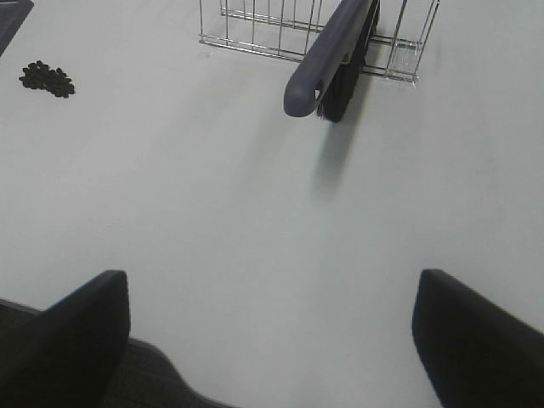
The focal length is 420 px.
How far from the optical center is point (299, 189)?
0.438 meters

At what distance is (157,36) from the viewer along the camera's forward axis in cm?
59.1

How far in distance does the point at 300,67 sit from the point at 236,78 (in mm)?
214

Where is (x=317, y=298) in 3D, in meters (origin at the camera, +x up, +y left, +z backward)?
(-0.094, -0.039, -0.366)

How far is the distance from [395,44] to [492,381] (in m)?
0.546

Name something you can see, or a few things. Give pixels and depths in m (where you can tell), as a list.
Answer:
- beans [47, 78]: 0.517 m
- brush [327, 55]: 0.357 m
- wire rack [256, 25]

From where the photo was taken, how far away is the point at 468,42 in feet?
2.018

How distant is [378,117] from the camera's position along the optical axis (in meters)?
0.510

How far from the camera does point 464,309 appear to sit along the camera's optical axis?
0.311 ft

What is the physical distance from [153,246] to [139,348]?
0.093m

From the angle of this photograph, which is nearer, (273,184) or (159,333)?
(159,333)

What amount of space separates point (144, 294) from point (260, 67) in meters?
0.332

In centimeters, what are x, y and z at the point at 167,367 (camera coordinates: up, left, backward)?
(-13.4, 7.9, -32.3)

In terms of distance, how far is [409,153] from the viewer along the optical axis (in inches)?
18.75

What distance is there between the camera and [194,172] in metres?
0.445

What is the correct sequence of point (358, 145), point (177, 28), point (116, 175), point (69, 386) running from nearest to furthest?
1. point (69, 386)
2. point (116, 175)
3. point (358, 145)
4. point (177, 28)

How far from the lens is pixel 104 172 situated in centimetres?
44.0

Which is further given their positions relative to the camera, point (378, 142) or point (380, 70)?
point (380, 70)
